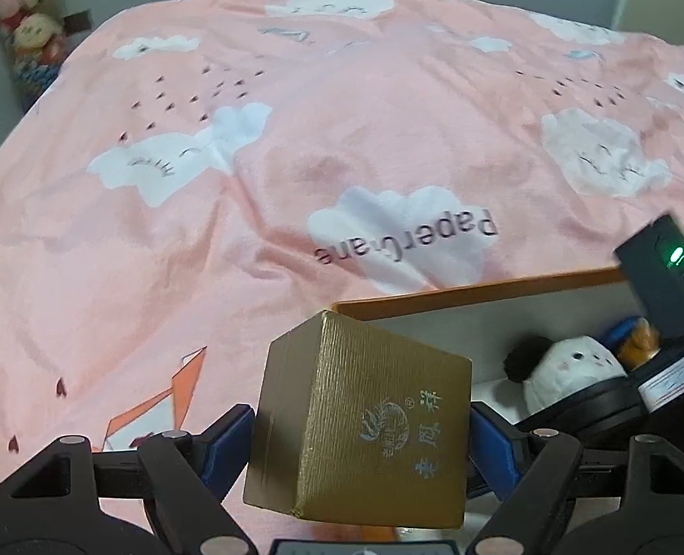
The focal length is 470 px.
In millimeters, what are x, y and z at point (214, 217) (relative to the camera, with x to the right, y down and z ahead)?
(-110, -52, 391)

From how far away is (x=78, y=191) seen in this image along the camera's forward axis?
17.21 inches

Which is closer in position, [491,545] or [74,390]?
[491,545]

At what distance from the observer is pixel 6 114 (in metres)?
1.418

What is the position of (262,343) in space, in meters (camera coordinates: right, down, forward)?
(-0.057, 0.047, 0.331)

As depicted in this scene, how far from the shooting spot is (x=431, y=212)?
0.387m

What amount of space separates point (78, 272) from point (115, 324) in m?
0.069

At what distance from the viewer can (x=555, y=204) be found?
39.9 centimetres

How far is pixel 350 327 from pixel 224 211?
29.9cm

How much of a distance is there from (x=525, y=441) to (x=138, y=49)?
2.768ft

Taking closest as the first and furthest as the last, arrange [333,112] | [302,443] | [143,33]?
1. [302,443]
2. [333,112]
3. [143,33]

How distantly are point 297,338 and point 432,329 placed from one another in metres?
0.168

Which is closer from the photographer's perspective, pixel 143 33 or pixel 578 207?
pixel 578 207

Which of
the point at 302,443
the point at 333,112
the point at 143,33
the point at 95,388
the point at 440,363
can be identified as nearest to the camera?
the point at 302,443

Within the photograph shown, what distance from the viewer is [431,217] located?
387 mm

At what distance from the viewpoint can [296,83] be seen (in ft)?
1.564

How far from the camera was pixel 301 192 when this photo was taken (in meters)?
0.401

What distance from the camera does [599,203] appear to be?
43.2cm

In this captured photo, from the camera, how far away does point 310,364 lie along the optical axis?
116 mm

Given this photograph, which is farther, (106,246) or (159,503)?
(106,246)

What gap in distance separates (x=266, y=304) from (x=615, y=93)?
584 millimetres

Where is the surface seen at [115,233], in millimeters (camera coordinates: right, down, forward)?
(-201, -40, 382)

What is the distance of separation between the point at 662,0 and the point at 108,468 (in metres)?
2.318
